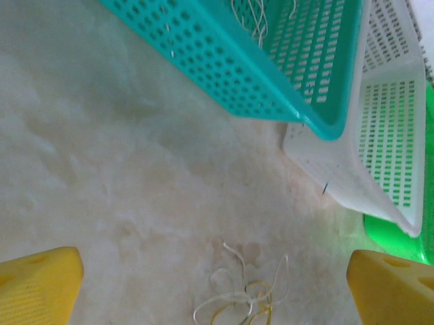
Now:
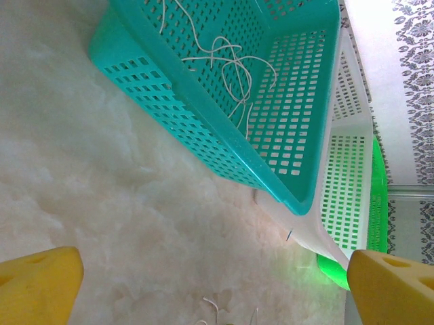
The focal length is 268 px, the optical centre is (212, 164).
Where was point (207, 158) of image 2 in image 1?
[217, 87]
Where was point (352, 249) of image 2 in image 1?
[404, 207]
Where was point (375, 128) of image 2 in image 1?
[429, 74]
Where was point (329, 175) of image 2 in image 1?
[372, 128]
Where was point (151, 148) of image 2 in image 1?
[153, 79]
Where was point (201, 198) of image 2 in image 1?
[216, 139]
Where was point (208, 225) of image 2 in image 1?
[227, 171]
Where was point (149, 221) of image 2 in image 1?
[155, 157]
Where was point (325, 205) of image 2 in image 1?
[369, 161]
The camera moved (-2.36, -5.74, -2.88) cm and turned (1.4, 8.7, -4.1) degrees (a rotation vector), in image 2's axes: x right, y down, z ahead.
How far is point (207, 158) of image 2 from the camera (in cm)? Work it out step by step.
Same point in image 1: (217, 87)
Lens distortion: small
With the camera's turn undone = (217, 87) rotated by (-1.4, -8.7, 4.1) degrees = (182, 93)
Parallax in y = 93 - 158 = -65 px
Pixels from centre = 93 - 164 = -71 px
Depth = (focal length · move down - pixels from centre · move ahead) / parallax = (268 · (-5.74) - (-71) · (-2.88)) / (-65) = (-1538.32 - 204.48) / (-65) = -1742.8 / (-65) = 26.8 cm
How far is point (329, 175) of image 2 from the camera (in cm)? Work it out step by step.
Same point in image 1: (372, 128)
Lens distortion: small
With the camera's turn undone = (372, 128) rotated by (-1.4, -8.7, 4.1) degrees = (322, 146)
Parallax in y = 146 - 175 = -29 px
Pixels from centre = 146 - 164 = -18 px
Depth = (focal length · move down - pixels from centre · move ahead) / parallax = (268 · (-5.74) - (-18) · (-2.88)) / (-29) = (-1538.32 - 51.84) / (-29) = -1590.16 / (-29) = 54.8 cm
